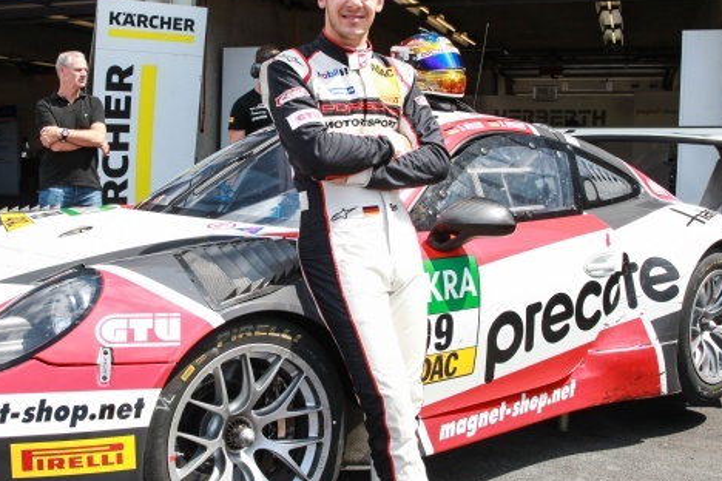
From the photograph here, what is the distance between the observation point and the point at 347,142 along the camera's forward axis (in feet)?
9.27

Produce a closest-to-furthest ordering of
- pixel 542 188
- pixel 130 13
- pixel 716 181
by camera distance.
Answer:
pixel 542 188
pixel 716 181
pixel 130 13

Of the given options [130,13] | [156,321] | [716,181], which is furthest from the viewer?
[130,13]

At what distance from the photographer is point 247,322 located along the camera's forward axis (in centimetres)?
293

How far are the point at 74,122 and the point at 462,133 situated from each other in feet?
9.27

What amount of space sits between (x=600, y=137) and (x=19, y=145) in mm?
18971

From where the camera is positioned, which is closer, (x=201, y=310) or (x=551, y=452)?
(x=201, y=310)

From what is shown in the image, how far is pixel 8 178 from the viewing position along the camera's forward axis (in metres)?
21.0

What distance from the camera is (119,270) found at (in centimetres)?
289

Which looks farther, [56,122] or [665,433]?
[56,122]

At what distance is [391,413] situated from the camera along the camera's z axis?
291 centimetres

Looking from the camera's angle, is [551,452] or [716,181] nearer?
[551,452]

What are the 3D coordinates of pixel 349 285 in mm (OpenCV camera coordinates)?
(-32, 125, 2870)

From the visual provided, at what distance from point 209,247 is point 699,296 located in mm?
2540

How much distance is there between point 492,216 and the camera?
3.28 meters

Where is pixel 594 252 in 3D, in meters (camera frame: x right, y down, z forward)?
(0.91, 0.05, 4.18)

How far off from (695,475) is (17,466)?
8.81 feet

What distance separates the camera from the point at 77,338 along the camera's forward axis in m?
2.64

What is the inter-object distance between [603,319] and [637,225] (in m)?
0.53

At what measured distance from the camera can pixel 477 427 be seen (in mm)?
3672

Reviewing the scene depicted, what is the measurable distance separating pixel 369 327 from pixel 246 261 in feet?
1.47

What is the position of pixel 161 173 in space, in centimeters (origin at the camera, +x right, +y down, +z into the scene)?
(-166, -56, 860)

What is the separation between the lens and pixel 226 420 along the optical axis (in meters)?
2.93
